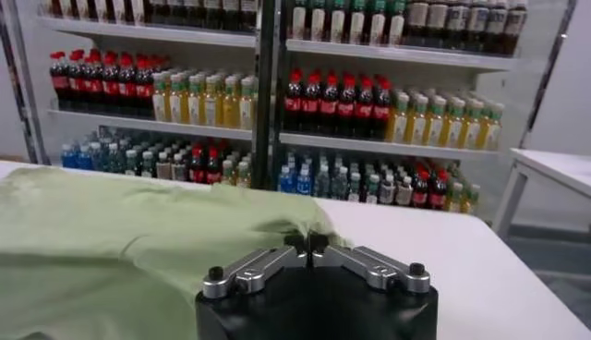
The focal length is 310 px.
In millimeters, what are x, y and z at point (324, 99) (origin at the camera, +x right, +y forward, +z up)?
(109, 1204, 302)

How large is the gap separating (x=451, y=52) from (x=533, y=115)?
365 mm

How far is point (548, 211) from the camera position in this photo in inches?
76.08

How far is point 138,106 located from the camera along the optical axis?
1264mm

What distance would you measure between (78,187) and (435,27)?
121.3 cm

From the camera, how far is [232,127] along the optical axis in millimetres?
1262

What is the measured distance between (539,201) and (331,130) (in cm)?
159.0

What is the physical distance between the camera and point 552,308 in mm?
356

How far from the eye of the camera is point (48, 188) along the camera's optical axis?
18.69 inches

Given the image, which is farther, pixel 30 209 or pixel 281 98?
pixel 281 98

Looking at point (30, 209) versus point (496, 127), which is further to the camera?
point (496, 127)

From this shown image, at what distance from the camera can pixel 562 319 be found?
34.2 centimetres

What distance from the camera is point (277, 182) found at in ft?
4.329

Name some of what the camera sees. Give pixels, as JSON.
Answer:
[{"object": "fabric", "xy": [121, 231]}]

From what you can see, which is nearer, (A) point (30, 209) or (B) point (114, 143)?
(A) point (30, 209)

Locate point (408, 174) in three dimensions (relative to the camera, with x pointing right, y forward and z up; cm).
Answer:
(50.1, 136.6, 0.7)

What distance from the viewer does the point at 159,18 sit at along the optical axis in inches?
46.13

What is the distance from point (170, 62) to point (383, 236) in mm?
1379
